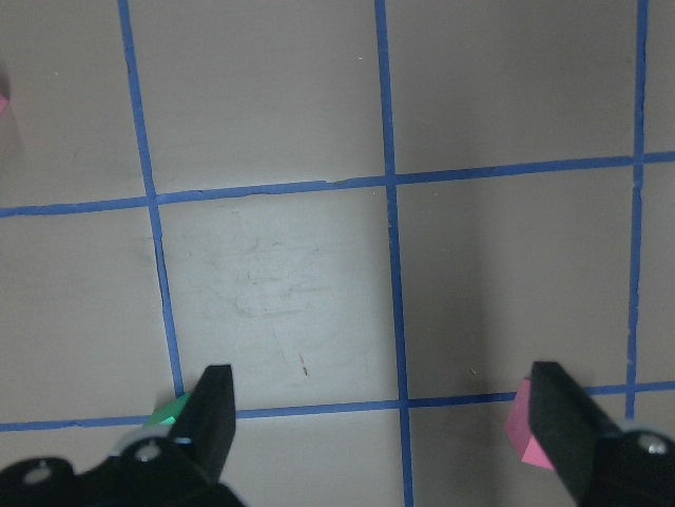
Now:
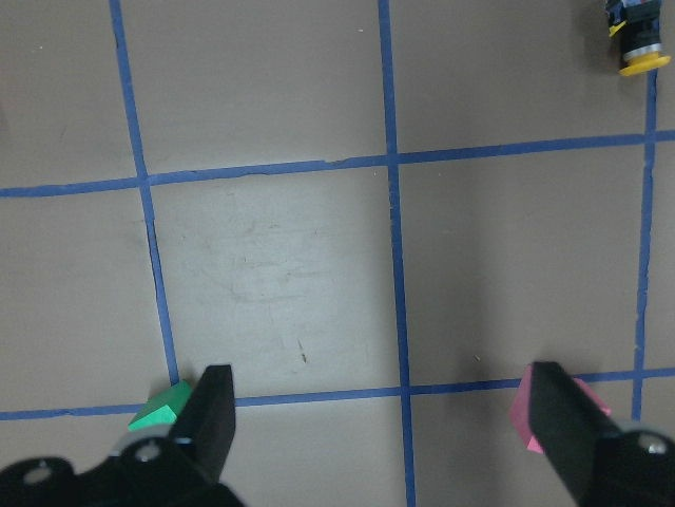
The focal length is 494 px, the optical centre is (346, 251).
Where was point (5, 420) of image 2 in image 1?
[15, 431]
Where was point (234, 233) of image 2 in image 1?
[239, 250]
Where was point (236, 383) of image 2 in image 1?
[238, 391]
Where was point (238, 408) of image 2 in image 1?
[241, 418]
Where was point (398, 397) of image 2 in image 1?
[397, 410]
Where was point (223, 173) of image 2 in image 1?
[228, 193]
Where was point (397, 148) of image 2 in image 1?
[395, 169]
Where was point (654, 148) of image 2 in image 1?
[642, 169]
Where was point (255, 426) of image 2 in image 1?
[257, 437]
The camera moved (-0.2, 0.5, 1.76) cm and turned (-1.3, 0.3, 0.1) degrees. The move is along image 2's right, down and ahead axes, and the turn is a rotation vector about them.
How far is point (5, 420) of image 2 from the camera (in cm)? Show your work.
Match in image 1: (15, 431)
Lens distortion: small
Without the rotation = (15, 431) rotated by (1.3, -0.3, -0.1) degrees = (14, 420)
Shift in x = 14 - 5 = 9 px, too small to triangulate
Estimated depth ≈ 52.8 cm
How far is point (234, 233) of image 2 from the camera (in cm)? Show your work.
Match in image 1: (239, 250)
Lens distortion: small
Without the rotation = (239, 250) rotated by (1.3, -0.3, -0.1) degrees = (236, 239)
Shift in y = 239 - 233 = 6 px, too small to triangulate
Estimated depth ≈ 48.2 cm
